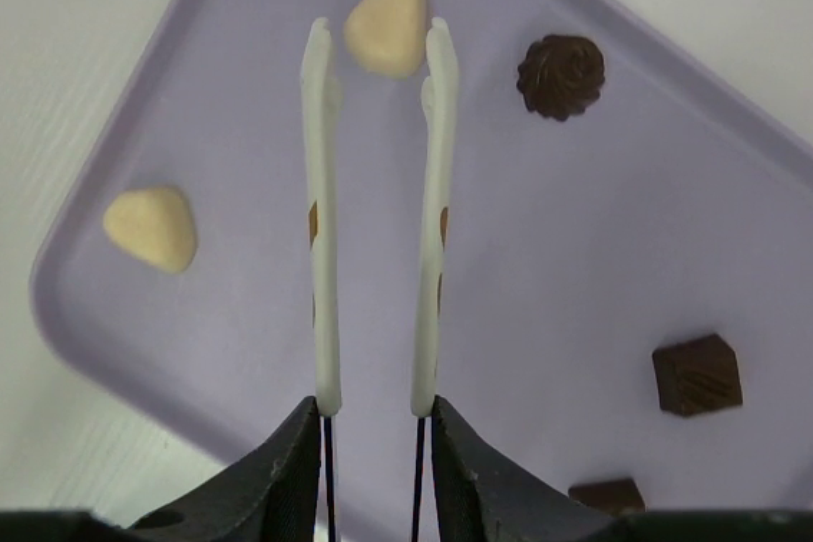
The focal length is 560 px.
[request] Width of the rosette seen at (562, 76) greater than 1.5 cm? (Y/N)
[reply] Y
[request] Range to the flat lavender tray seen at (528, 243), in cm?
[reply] 21.5
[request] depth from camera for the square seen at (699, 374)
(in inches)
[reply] 8.1
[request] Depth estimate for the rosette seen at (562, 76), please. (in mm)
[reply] 188
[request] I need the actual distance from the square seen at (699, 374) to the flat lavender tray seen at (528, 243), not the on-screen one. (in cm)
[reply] 8.0
